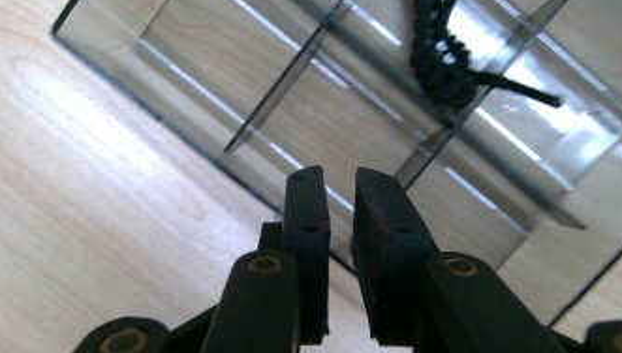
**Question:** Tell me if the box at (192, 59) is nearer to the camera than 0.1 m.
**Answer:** No.

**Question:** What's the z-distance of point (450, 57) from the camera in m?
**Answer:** 0.150

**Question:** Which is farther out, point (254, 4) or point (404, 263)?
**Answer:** point (254, 4)

